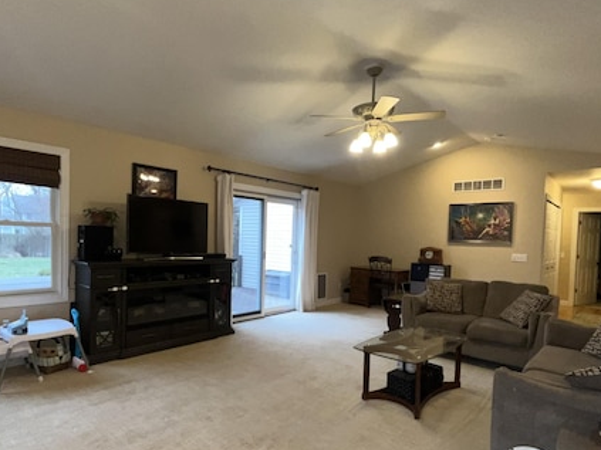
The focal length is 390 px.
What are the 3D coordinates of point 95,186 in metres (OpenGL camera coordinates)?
(-2.28, 0.42, -4.29)

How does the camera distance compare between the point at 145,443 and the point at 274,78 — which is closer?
the point at 145,443

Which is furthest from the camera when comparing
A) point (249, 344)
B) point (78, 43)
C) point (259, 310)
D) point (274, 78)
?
point (259, 310)

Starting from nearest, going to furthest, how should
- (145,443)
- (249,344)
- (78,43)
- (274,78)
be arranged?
(145,443), (78,43), (274,78), (249,344)

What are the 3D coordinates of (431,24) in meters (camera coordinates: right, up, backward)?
(0.90, 1.39, -2.93)

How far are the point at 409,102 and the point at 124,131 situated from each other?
3.36 metres

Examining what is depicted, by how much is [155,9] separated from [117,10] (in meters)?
0.26

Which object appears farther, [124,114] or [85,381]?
[124,114]

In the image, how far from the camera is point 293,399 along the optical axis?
314cm

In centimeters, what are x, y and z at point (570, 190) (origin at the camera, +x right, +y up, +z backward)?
(525, 63, -812)

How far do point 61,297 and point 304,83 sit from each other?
11.1 ft

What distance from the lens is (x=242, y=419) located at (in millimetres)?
2755

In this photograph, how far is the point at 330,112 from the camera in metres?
4.96

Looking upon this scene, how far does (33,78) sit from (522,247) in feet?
22.4

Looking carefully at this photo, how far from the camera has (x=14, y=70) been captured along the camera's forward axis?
10.4 ft

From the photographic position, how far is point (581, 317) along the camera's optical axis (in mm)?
7228

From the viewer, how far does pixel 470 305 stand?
4.80 m

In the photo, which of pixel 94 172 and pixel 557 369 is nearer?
pixel 557 369

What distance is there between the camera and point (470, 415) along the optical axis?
9.85 feet

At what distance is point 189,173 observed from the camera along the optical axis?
524 centimetres

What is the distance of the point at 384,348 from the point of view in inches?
126

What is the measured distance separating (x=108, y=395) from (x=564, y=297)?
8559 mm

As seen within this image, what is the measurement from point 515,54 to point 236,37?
6.91 ft
